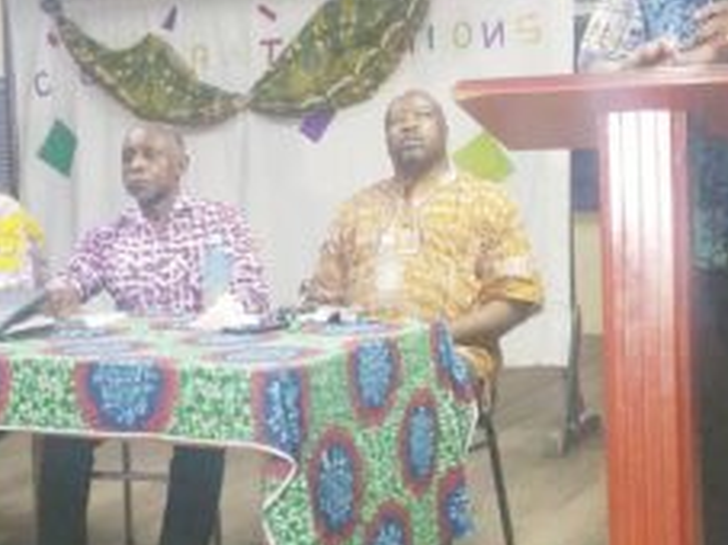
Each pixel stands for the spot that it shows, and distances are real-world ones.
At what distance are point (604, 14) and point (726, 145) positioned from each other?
239 millimetres

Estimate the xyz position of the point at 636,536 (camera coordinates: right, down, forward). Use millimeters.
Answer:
(276, 270, 1508)

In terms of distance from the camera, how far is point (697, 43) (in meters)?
1.51

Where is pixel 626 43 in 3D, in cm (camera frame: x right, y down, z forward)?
(35, -31, 194)

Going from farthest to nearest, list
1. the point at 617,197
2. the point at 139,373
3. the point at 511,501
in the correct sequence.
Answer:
1. the point at 511,501
2. the point at 139,373
3. the point at 617,197

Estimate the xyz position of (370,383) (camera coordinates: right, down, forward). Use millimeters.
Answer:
(10, 203, 2659)

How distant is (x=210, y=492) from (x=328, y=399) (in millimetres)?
819

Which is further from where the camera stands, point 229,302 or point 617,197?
point 229,302

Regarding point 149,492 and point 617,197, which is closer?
point 617,197

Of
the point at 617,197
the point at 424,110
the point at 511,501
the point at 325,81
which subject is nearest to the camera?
the point at 617,197

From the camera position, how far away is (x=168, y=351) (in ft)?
8.51

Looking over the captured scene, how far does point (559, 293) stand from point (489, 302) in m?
1.61

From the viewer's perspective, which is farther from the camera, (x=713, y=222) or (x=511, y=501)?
(x=511, y=501)

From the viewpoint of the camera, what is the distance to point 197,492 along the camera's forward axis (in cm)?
318

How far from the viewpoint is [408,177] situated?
3.55 metres

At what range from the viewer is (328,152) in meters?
5.36

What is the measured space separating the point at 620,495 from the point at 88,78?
452 cm

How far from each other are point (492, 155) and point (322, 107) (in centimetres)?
71

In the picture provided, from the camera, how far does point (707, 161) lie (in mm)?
1918

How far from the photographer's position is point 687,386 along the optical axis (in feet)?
4.88

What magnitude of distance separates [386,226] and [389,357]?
845mm

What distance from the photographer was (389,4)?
16.8 feet

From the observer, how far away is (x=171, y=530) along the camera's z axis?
3151 millimetres
